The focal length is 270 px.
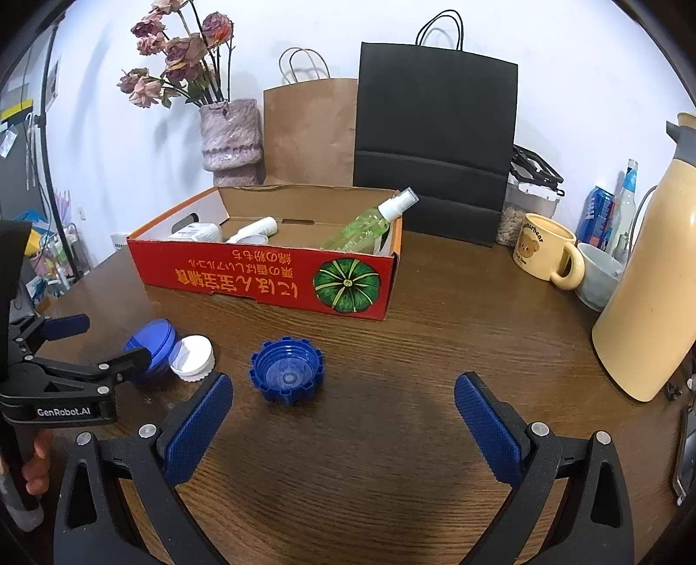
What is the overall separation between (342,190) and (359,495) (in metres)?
0.388

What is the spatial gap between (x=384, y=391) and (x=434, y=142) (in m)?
0.355

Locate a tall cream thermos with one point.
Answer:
(653, 295)

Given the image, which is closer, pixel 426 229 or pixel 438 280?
pixel 438 280

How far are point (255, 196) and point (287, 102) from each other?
20.3 cm

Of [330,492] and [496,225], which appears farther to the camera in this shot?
[496,225]

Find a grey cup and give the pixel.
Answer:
(600, 273)

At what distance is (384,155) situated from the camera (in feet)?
1.229

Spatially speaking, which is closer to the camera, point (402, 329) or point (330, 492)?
point (330, 492)

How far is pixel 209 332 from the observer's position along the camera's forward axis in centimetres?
22.8

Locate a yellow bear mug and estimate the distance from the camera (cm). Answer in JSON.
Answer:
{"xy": [546, 249], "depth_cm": 29.6}

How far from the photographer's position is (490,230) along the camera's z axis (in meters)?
0.383

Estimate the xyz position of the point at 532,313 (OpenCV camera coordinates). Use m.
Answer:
(0.223, 0.022, 0.259)

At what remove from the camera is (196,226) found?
1.083ft

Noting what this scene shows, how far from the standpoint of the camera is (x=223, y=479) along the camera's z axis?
0.124m

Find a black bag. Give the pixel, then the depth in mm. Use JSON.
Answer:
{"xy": [435, 138], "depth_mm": 337}

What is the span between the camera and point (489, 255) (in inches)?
14.57

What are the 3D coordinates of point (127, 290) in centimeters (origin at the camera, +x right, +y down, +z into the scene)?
(-29.8, -0.5, 27.8)

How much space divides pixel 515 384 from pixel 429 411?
8.5 cm

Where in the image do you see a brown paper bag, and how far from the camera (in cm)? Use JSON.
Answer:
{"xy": [311, 125], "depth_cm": 41.4}

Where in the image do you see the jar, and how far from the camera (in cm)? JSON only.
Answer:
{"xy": [152, 341], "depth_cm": 17.9}

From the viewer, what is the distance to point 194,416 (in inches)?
2.81

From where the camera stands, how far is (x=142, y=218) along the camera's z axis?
2.478 ft
